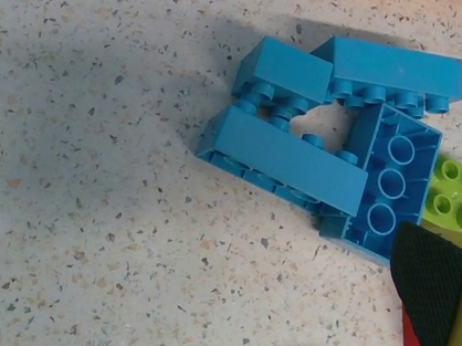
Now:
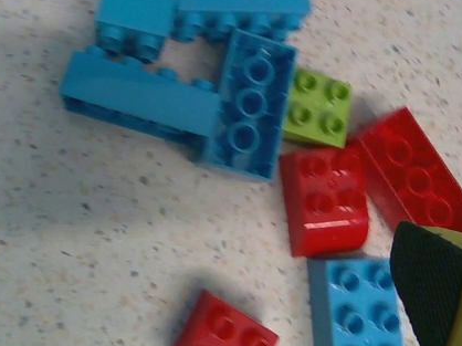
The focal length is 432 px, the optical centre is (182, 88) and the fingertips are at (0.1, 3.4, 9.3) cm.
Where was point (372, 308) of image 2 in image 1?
out of view
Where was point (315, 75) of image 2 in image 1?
[455, 163]
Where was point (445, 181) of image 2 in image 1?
out of view
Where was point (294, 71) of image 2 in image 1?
[436, 156]
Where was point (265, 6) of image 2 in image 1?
[418, 85]
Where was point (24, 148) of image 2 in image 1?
[151, 190]
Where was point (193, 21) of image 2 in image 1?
[345, 90]
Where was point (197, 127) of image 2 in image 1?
[339, 202]
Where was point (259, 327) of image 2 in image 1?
out of view
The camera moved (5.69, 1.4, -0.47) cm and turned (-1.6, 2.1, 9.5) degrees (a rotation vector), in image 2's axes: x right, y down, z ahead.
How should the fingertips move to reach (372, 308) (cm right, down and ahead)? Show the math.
Same point in image 1: out of view, so can't triangulate
Estimated depth ~ 18.0 cm
Right of the camera ~ 8.0 cm
Down from the camera ~ 9.3 cm
Offset = (right, down, depth) - fingertips = (8.0, 9.3, 18.0) - (0.1, 3.4, 9.3) = (7.9, 5.9, 8.7) cm
Between the fingers? no
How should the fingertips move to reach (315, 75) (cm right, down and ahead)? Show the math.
Same point in image 1: (455, 163)
Lens distortion: small
Corrected for the turn = (455, 163) rotated by (1.6, -2.1, -9.5) degrees = (440, 106)
Parallax in x = 440 - 315 = 125 px
Pixels from centre = 440 - 182 = 258 px
Depth = (focal length * move right - pixels from centre * move ahead) / parallax = (432 * 5.69 - 258 * (-0.47)) / 125 = (2458.08 - (-121.26)) / 125 = 2579.34 / 125 = 20.6 cm
Right of the camera = (x - centre x) * depth / focal length = (315 - 182) * 20.6 / 432 = 6.3 cm
Down from the camera = (y - centre y) * depth / focal length = (75 - 88) * 20.6 / 432 = -0.6 cm
Offset = (right, down, depth) - fingertips = (6.3, -0.6, 20.6) - (0.1, 3.4, 9.3) = (6.2, -4.0, 11.3) cm
Between the fingers? no
